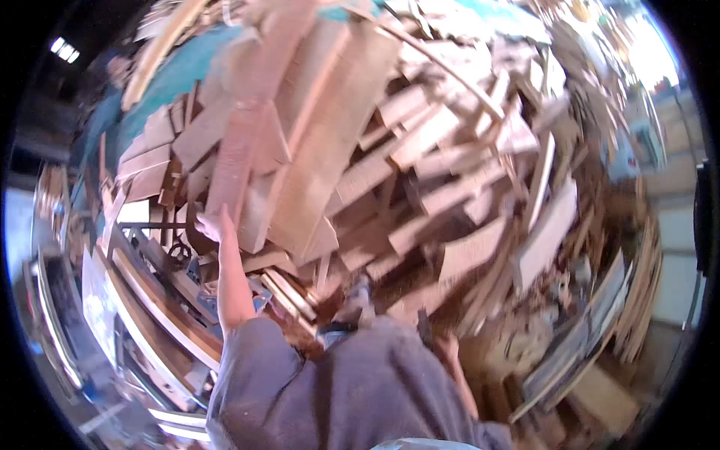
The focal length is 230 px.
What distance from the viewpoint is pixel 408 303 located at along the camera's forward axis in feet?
3.553

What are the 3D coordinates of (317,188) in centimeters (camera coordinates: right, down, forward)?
(-14.9, -10.0, 80.1)

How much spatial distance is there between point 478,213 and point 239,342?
120.5 cm

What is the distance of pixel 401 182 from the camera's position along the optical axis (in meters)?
1.159

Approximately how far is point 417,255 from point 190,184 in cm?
129.1

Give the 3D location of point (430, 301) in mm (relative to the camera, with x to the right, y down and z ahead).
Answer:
(368, 443, 1113)

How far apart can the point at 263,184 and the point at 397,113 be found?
2.080 ft

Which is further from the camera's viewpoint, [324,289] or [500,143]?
[324,289]

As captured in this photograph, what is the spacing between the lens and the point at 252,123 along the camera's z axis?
591 millimetres

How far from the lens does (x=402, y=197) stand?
1204mm

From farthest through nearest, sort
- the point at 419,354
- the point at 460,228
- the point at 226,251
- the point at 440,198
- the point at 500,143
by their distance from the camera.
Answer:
the point at 460,228, the point at 440,198, the point at 500,143, the point at 226,251, the point at 419,354

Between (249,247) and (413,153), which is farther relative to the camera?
(413,153)

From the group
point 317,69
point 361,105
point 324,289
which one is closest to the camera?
point 317,69

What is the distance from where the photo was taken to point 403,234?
3.937 feet

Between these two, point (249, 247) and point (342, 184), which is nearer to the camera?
point (249, 247)

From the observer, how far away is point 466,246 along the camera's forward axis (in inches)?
40.11

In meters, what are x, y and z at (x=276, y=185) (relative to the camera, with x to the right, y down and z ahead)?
(-0.294, -0.108, 0.771)

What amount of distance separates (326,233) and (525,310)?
1.382 metres

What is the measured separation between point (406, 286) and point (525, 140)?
1052 millimetres

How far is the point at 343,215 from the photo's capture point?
4.090 feet

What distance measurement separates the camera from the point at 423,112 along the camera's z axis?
92.4 cm

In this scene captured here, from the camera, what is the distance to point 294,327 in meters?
1.338

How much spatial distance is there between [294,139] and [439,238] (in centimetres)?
94.7
